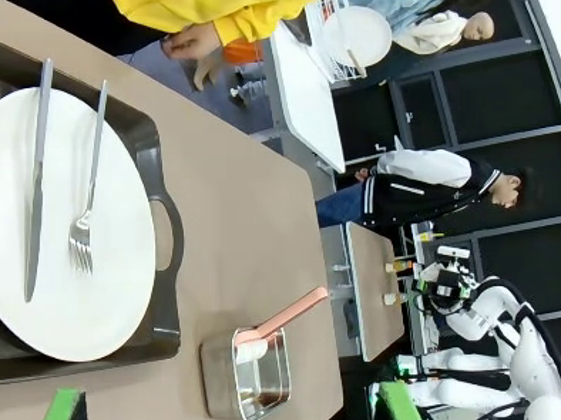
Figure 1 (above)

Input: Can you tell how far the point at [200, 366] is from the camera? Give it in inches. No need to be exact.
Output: The point at [200, 366] is at a depth of 25 in.
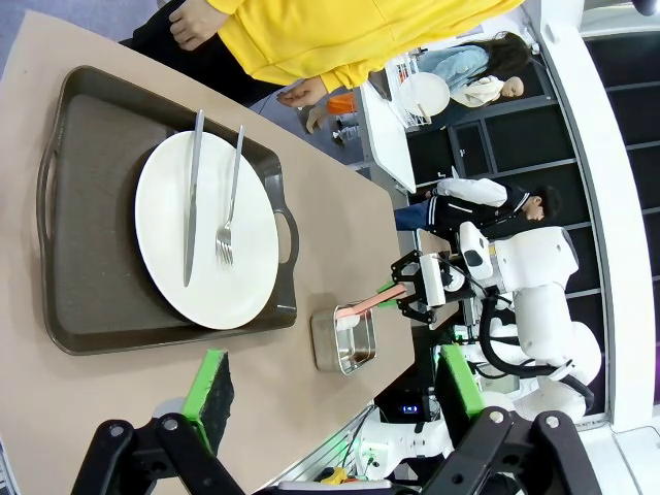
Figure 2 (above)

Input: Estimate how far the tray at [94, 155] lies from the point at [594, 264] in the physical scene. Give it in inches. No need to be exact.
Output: The straight-line distance between the point at [594, 264] and the tray at [94, 155] is 170 in.
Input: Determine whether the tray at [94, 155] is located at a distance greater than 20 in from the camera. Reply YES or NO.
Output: NO.
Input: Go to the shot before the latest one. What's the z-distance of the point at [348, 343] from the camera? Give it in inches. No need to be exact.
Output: The distance between the camera and the point at [348, 343] comes out to 80 in.
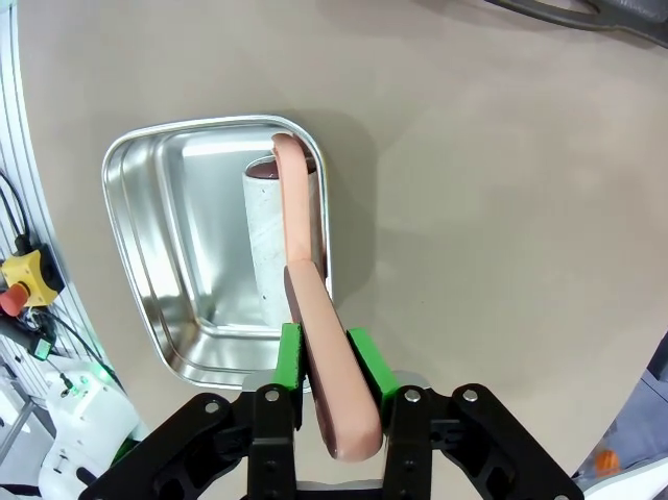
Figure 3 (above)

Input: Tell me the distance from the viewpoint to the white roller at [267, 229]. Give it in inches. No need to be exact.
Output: The estimated depth of the white roller at [267, 229] from the camera is 8 in.
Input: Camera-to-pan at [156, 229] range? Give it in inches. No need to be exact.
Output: Relative to the camera, the pan at [156, 229] sits at a depth of 9 in.
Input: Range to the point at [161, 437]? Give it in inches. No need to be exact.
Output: The camera sees the point at [161, 437] at a depth of 3 in.
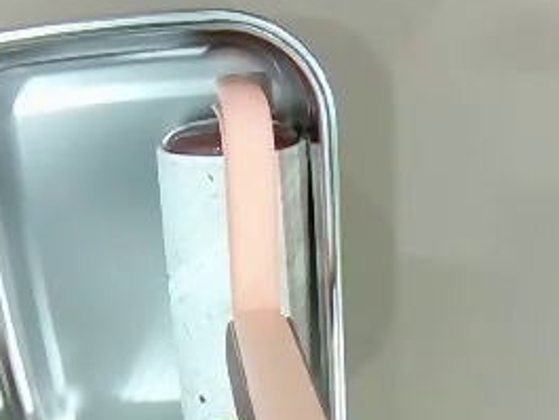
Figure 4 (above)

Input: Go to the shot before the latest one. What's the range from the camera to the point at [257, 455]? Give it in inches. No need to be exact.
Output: The point at [257, 455] lies at roughly 3 in from the camera.
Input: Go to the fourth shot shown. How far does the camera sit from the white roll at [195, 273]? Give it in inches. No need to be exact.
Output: Measured from the camera, the white roll at [195, 273] is 9 in away.
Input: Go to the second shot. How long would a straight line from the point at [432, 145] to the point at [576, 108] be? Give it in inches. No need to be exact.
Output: A string stretched from the point at [432, 145] to the point at [576, 108] would measure 68 in.
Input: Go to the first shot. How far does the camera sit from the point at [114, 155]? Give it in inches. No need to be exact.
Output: The distance between the lens and the point at [114, 155] is 21 in.
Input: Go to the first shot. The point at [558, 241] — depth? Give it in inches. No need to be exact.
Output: From where the picture was taken, the point at [558, 241] is about 146 in away.
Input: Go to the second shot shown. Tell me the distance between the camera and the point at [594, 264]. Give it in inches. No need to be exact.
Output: The point at [594, 264] appears at a camera distance of 131 in.
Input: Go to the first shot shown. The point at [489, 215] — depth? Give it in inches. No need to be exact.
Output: The point at [489, 215] sits 154 in from the camera.
